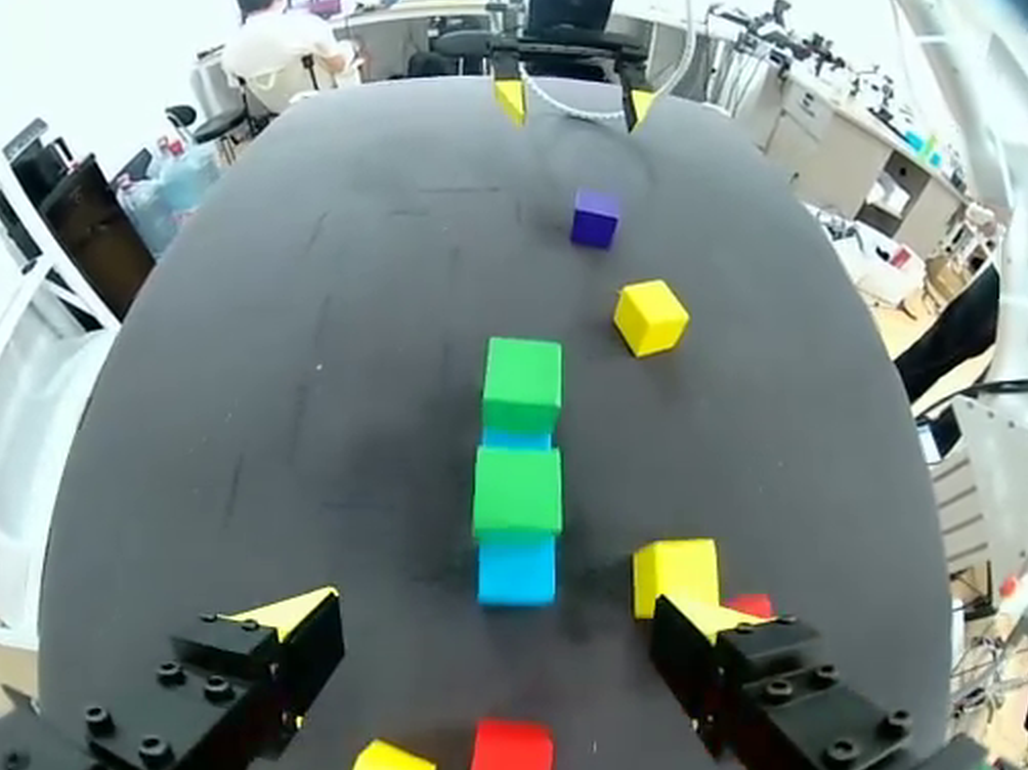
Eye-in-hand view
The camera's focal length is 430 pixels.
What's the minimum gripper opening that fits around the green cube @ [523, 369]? 1.2 inches
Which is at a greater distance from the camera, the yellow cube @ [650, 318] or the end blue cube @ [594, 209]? the end blue cube
